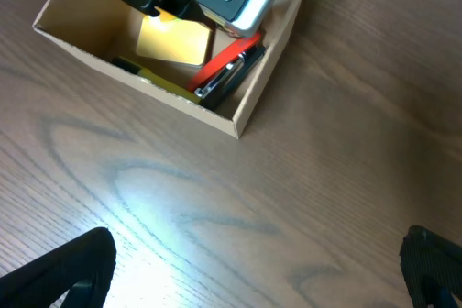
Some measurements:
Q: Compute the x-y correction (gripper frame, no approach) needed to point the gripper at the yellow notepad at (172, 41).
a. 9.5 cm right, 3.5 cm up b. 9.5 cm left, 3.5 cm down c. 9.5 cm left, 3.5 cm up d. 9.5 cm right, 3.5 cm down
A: c. 9.5 cm left, 3.5 cm up
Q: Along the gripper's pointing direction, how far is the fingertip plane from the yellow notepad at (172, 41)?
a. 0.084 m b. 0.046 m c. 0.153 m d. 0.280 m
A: d. 0.280 m
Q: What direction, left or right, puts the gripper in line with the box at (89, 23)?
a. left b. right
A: a. left
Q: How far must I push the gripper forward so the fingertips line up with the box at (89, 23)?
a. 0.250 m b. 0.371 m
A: a. 0.250 m
